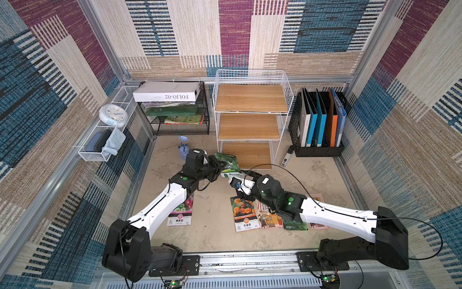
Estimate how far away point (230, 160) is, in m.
0.853
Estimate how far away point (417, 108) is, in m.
0.654
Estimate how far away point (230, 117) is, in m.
0.968
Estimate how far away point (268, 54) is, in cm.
87.8
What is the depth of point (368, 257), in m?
0.502
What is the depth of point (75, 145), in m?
0.649
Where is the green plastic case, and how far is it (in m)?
(191, 111), 1.015 m
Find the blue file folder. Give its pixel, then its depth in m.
(341, 114), 0.886 m
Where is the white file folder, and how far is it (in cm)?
(305, 115), 88.2 cm
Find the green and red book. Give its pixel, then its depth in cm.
(198, 120), 102.9 cm
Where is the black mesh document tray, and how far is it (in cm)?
(161, 129), 122.2 cm
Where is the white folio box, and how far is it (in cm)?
(144, 90), 85.2 cm
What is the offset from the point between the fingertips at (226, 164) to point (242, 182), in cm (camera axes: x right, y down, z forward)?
6.2, 4.6, -20.5
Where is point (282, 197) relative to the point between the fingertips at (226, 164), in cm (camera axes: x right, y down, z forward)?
19.0, 8.9, -23.8
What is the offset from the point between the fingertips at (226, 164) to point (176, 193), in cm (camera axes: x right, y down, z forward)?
-14.2, 6.6, -27.8
